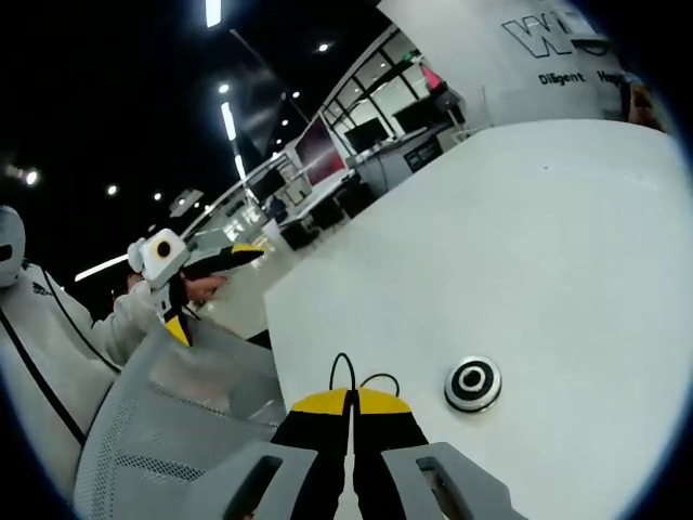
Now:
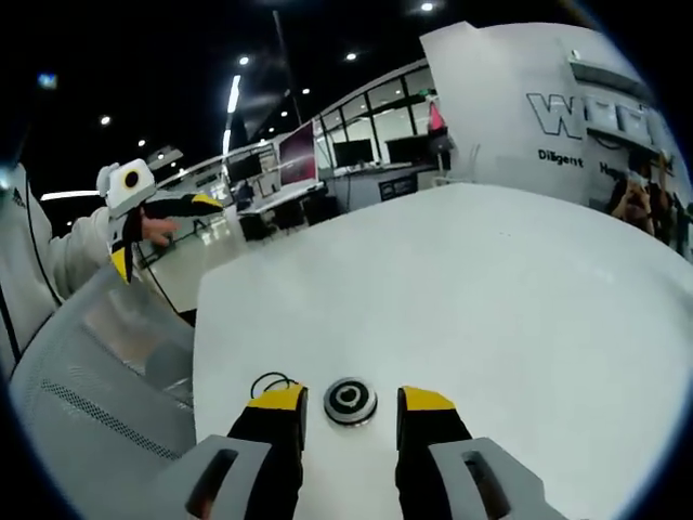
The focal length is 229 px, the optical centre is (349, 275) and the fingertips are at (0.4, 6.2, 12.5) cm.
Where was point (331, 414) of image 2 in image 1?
[455, 403]
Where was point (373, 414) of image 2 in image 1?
[499, 395]
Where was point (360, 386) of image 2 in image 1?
[482, 365]
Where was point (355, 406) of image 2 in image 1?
[481, 390]
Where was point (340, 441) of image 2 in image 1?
[468, 431]
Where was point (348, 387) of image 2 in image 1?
[469, 369]
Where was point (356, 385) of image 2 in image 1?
[478, 364]
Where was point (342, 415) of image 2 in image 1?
[468, 402]
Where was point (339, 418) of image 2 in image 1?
[465, 406]
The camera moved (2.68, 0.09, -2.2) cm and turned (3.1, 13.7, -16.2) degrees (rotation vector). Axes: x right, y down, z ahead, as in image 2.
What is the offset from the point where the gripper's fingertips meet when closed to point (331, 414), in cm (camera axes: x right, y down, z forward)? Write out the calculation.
Same point in image 1: (455, 403)
Lens distortion: too large to triangulate
Depth by eye ≈ 15.2 cm
Right of the camera ≈ -1.3 cm
Down from the camera ≈ 10.6 cm
Offset = (right, down, depth) - fingertips = (-1.3, 10.6, 15.2) - (0.4, 6.2, 12.5) = (-1.7, 4.4, 2.7) cm
Is that point where the fingertips would close? no
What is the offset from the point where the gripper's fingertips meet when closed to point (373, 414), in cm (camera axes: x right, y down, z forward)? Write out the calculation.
Same point in image 1: (499, 395)
Lens distortion: too large to triangulate
Depth by eye ≈ 15.9 cm
Right of the camera ≈ 1.9 cm
Down from the camera ≈ 11.2 cm
Offset = (right, down, depth) - fingertips = (1.9, 11.2, 15.9) - (0.4, 6.2, 12.5) = (1.5, 5.0, 3.4) cm
Is that point where the fingertips would close? no
